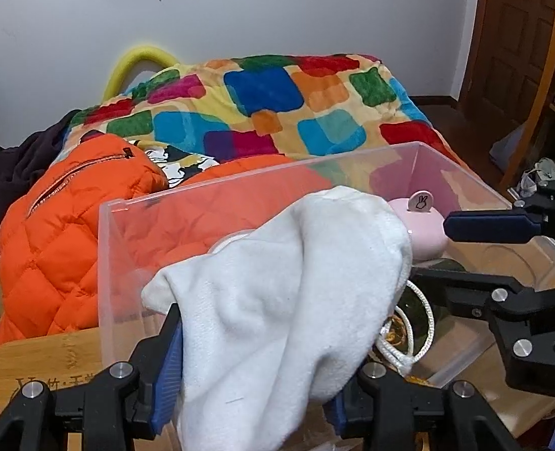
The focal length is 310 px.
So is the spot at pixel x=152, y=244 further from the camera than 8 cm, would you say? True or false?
true

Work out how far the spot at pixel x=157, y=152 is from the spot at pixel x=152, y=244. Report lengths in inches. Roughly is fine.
13 in

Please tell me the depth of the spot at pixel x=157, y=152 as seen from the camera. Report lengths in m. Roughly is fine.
0.47 m

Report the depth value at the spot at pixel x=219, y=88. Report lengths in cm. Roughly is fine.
66 cm

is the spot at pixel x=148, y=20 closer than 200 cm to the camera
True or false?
true

